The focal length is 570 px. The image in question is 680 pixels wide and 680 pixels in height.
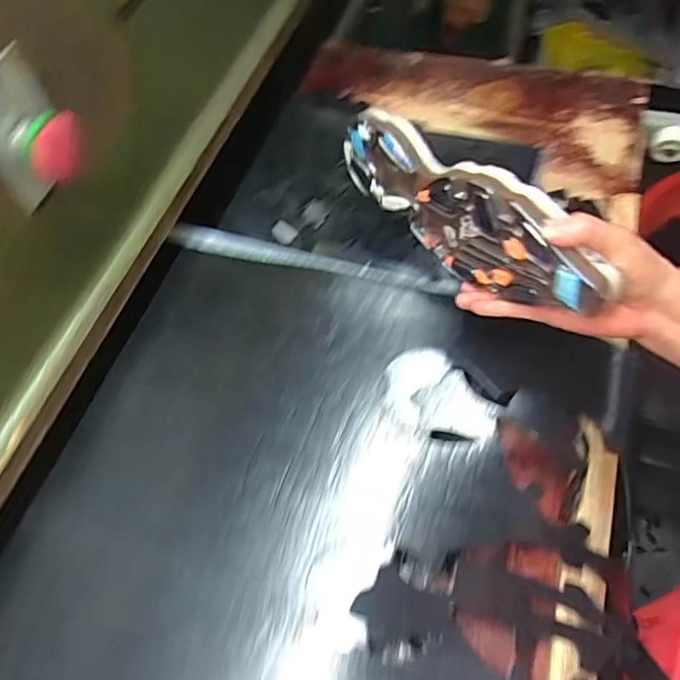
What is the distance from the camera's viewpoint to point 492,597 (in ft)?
1.408

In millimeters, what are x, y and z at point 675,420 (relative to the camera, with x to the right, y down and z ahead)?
(561, 134, 955)

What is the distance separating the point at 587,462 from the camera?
0.464 meters

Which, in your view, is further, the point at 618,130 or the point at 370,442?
the point at 618,130

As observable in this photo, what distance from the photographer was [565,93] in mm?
744

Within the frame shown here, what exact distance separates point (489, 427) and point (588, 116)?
18.45 inches

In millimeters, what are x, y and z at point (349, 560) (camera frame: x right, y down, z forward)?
(7, 164, 425)

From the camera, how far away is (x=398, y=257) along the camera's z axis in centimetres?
61.0

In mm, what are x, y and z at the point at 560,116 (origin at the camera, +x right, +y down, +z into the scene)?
(276, -280, 718)

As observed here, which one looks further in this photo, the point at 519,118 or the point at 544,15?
the point at 544,15

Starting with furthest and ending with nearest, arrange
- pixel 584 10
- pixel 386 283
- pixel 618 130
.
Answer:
1. pixel 584 10
2. pixel 618 130
3. pixel 386 283

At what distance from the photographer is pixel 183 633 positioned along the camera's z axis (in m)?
0.408

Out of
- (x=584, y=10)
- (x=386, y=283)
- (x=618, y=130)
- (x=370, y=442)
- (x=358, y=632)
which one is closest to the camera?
(x=358, y=632)

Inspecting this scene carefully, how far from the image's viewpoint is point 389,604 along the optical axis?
412 millimetres

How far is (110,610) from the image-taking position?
0.409 metres

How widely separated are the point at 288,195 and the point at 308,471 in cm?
35.3

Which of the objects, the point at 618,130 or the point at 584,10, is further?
the point at 584,10

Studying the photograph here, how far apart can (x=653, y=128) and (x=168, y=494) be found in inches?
27.78

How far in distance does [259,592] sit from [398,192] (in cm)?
34.2

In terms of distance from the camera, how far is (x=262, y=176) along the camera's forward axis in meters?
0.699

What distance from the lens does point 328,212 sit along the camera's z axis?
25.96 inches

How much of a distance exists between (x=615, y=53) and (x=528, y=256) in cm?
145.1
